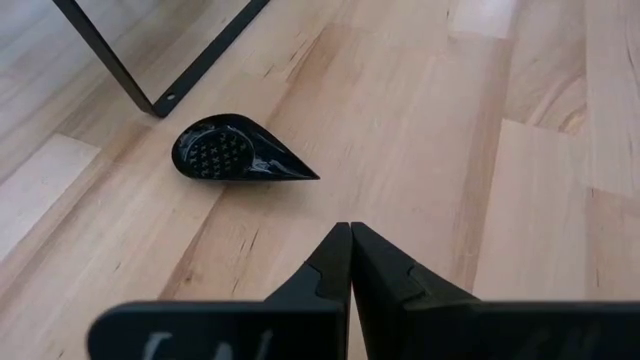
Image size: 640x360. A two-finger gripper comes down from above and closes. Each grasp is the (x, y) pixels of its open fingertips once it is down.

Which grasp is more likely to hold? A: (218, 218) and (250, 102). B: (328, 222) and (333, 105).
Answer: A

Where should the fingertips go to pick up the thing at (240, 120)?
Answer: [[231, 209], [265, 112]]

